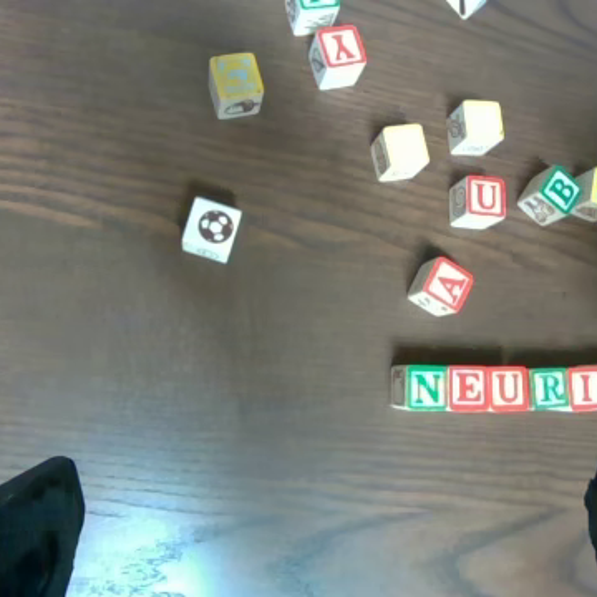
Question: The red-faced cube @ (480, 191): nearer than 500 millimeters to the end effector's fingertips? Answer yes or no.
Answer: Yes.

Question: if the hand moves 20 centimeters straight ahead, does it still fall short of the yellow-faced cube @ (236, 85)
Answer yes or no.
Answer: Yes.

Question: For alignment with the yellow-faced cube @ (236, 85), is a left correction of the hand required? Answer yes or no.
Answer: Yes.

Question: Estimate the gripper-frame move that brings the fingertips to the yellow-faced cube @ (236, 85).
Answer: Left 63 millimeters, up 43 millimeters, forward 311 millimeters.

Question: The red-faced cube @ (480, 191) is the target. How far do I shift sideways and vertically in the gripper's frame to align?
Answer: Right 108 millimeters, down 29 millimeters.

